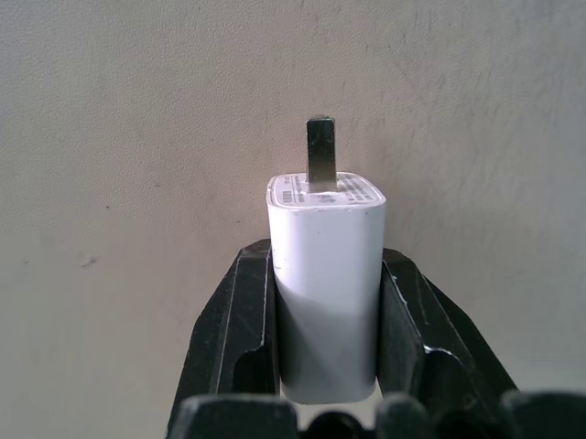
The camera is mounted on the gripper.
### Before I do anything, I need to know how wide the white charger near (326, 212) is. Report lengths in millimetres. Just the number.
22

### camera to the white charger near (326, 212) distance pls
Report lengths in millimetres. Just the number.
67

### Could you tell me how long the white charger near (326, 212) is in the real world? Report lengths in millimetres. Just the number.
62

